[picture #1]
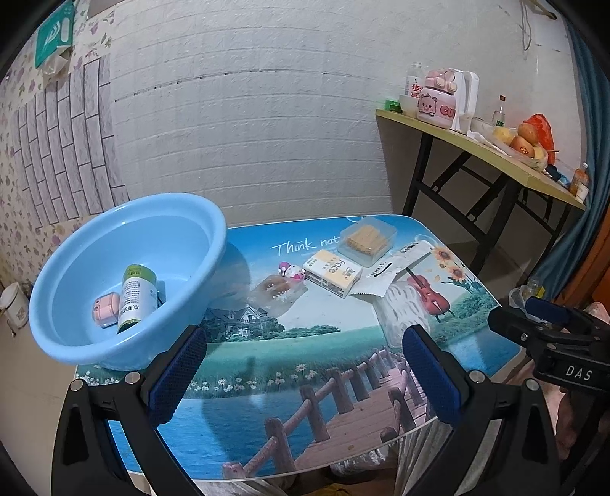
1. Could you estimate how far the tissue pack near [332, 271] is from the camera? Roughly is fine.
282 millimeters.
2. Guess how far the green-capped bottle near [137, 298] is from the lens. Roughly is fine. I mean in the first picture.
195 millimeters.
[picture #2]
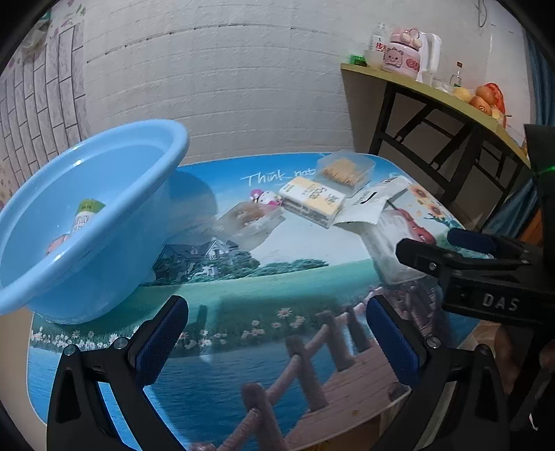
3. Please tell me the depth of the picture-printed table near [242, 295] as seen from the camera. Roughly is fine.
157 millimeters.
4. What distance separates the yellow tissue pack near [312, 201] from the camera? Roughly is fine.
214 millimeters.
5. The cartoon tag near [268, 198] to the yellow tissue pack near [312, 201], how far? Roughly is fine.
45 millimeters.
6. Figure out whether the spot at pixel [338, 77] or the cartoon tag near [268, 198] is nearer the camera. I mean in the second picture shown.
The cartoon tag near [268, 198].
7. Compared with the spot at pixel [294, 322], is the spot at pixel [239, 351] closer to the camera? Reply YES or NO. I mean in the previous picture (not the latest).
YES.
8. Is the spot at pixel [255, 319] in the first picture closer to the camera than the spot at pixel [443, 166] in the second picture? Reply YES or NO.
YES.
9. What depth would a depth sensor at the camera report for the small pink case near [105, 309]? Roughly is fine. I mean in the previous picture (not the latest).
198 millimeters.
